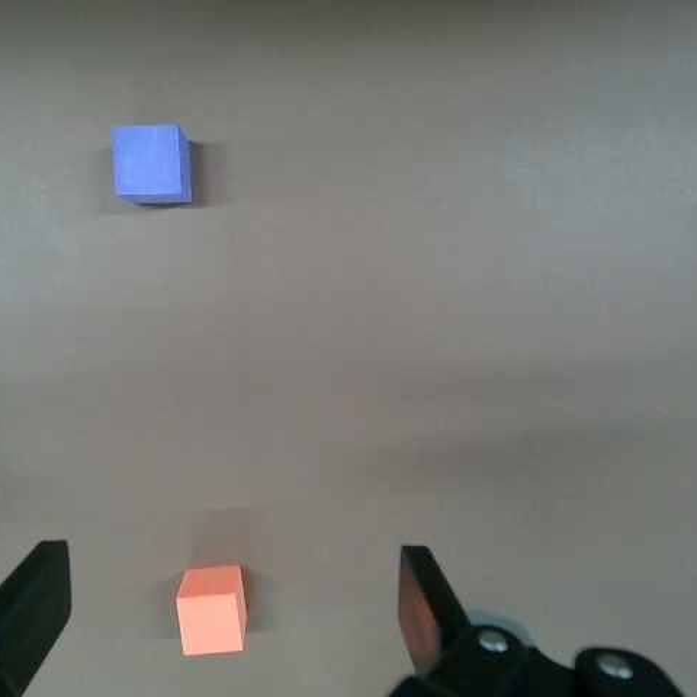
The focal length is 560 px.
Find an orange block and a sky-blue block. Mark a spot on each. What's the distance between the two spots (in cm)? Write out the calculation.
Orange block: at (209, 598), depth ≈ 56.3 cm
Sky-blue block: at (148, 153), depth ≈ 49.7 cm
Offset in the image plane ≈ 42.8 cm
Depth offset = 56.3 - 49.7 = 6.6 cm
Distance = √(offset in the image plane² + depth offset²) = √(42.8² + 6.6²) = 43.3 cm
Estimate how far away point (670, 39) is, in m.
0.540
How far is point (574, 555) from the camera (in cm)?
61.2
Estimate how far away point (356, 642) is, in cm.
62.7
